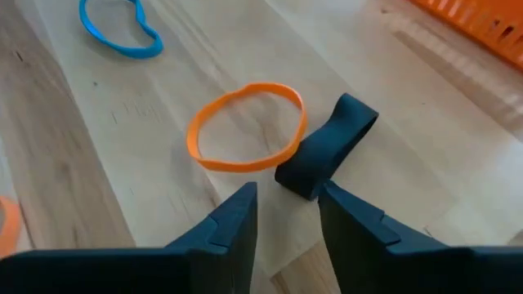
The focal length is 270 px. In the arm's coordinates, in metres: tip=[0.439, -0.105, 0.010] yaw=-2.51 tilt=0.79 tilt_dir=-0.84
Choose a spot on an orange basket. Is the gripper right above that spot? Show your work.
Orange basket: pixel (487, 20)
Where the gripper would land: (292, 201)
Offset right in the image ≈ 0.104 m
Offset up in the image ≈ 0.088 m
Image right, in the arm's axes = (cos(yaw), sin(yaw)) = (cos(-2.51), sin(-2.51)) = (-0.807, -0.590)
Image up, in the arm's axes = (-sin(yaw), cos(yaw)) = (0.590, -0.807)
Move = offset right × image right + offset up × image up = 0.104 × (-0.807, -0.590) + 0.088 × (0.590, -0.807) = (-0.032, -0.132) m
Goal = tip + move = (0.439, -0.105) + (-0.032, -0.132) = (0.407, -0.237) m
Distance to move = √((-0.032)² + (-0.132)²) = 0.136 m
Lined up (within 0.02 m)? 0.136 ≥ 0.02, so no
